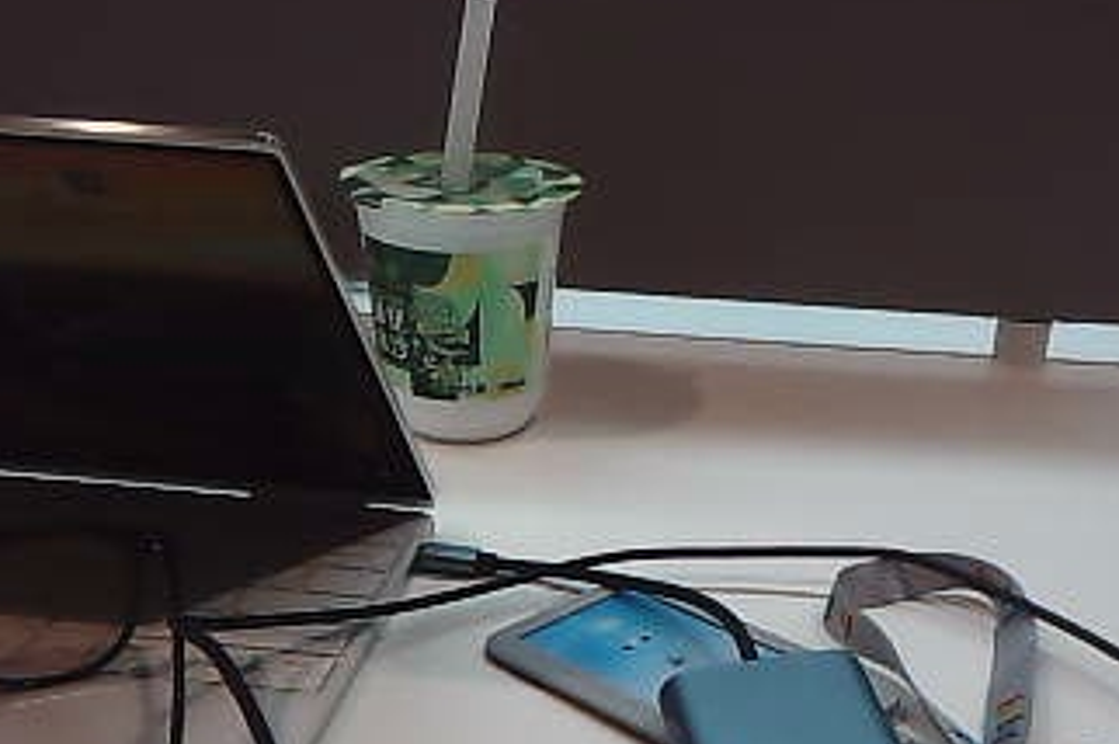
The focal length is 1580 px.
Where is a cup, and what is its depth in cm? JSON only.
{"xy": [460, 265], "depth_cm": 57.3}
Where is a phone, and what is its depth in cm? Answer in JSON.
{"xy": [606, 651], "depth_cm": 46.8}
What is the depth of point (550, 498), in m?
0.573
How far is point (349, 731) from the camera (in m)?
0.431
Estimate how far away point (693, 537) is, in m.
0.551
